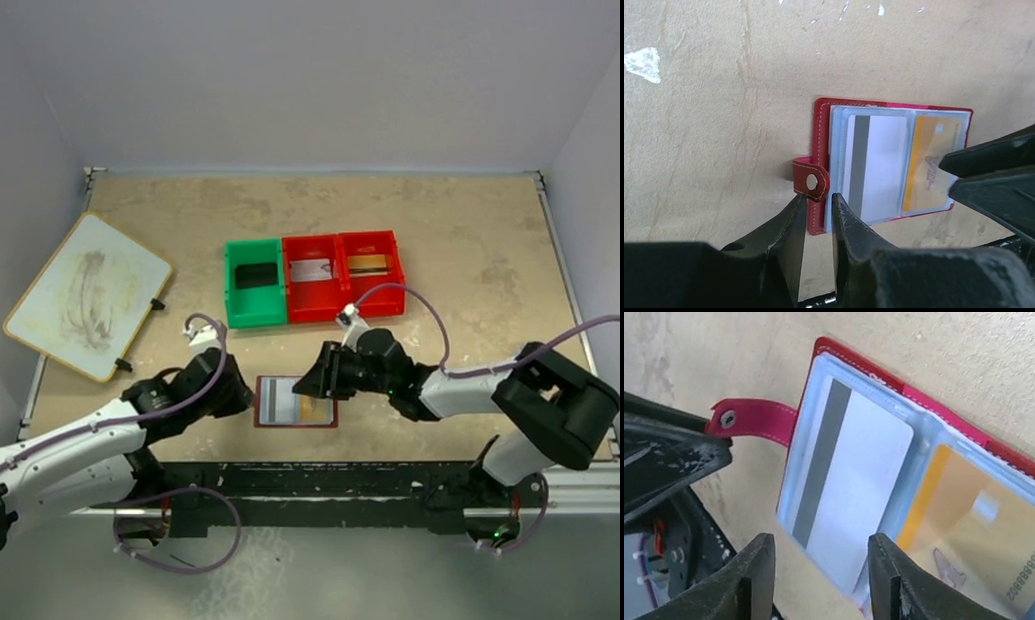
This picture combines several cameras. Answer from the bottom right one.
Q: What's the camera's distance to the point at column 838, row 596?
A: Maybe 9 inches.
Q: Am I right that the gold card at column 986, row 540 is closer to the camera than the grey card at column 845, row 478, or not? (yes/no)
A: Yes.
Q: camera to the point at column 875, row 407 distance pls
A: 7 inches, roughly.
Q: Between the point at column 810, row 312 and the point at column 906, row 401, what's closest to the camera?
A: It looks like the point at column 906, row 401 is nearer.
Q: Where along the depth axis is the point at column 768, row 423, counting from the camera?
A: Roughly 9 inches from the viewpoint.
